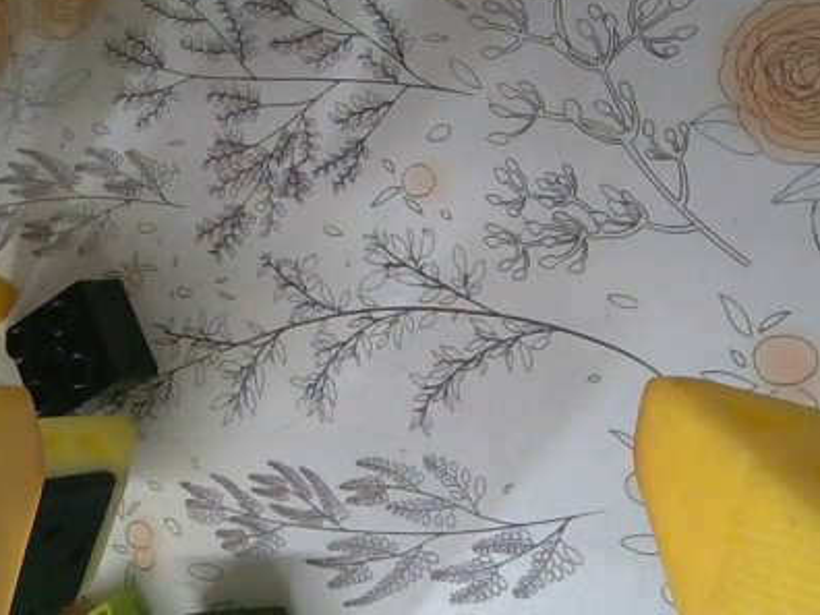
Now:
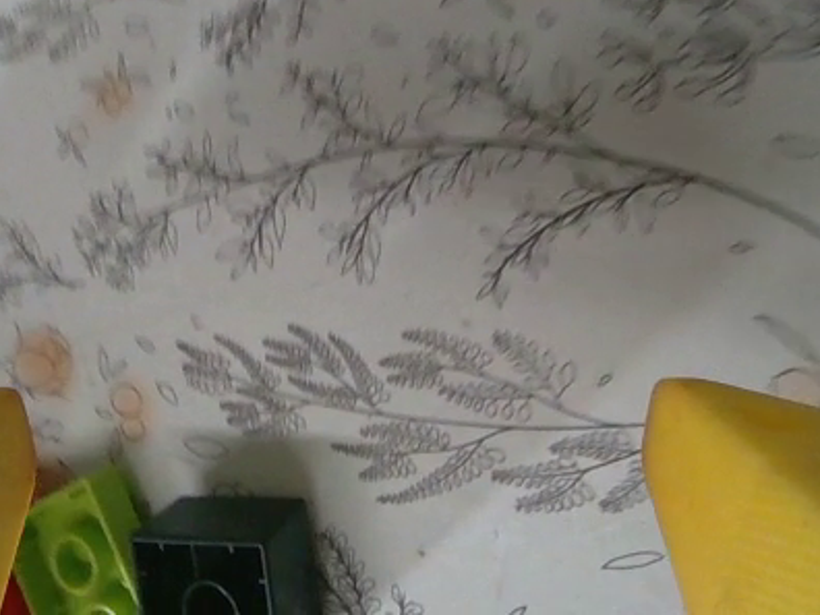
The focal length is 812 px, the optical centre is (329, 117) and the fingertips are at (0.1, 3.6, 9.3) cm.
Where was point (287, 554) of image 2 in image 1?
out of view
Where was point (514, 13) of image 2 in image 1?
[423, 211]
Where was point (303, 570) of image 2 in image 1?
out of view
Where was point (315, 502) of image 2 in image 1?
[294, 610]
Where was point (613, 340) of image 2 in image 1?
[511, 456]
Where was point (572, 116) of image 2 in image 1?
[469, 286]
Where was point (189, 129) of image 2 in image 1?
[188, 306]
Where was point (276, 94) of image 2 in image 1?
[254, 276]
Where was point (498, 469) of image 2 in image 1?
[434, 569]
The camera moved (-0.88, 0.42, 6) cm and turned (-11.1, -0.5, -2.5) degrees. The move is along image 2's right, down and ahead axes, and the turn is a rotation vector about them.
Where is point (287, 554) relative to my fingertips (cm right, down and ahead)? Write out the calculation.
In image 1: out of view, so can't triangulate
Depth: about 15.7 cm
Right of the camera = (x - centre x) * depth / focal length = (287 - 329) * 15.7 / 812 = -0.8 cm
Down from the camera = (y - centre y) * depth / focal length = (554 - 117) * 15.7 / 812 = 8.4 cm
From the fingertips = (right, down, depth) - fingertips = (-0.8, 8.4, 15.7) - (0.1, 3.6, 9.3) = (-0.9, 4.8, 6.4) cm
Would closing now pinch that exact spot? no
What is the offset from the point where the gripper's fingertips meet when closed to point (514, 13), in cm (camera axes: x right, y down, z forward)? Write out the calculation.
In image 1: (423, 211)
Lens distortion: small
Corrected for the turn = (423, 211) rotated by (11.1, 0.5, 2.5) degrees = (429, 57)
Shift in x = 429 - 514 = -85 px
Pixels from centre = 429 - 329 = 100 px
Depth = (focal length * move right - pixels from centre * move ahead) / shift = (812 * (-0.88) - 100 * 6) / (-85) = (-714.56 - 600) / (-85) = -1314.56 / (-85) = 15.5 cm
Right of the camera = (x - centre x) * depth / focal length = (514 - 329) * 15.5 / 812 = 3.5 cm
Down from the camera = (y - centre y) * depth / focal length = (13 - 117) * 15.5 / 812 = -2.0 cm
From the fingertips = (right, down, depth) - fingertips = (3.5, -2.0, 15.5) - (0.1, 3.6, 9.3) = (3.4, -5.6, 6.2) cm
Would closing now pinch that exact spot? no
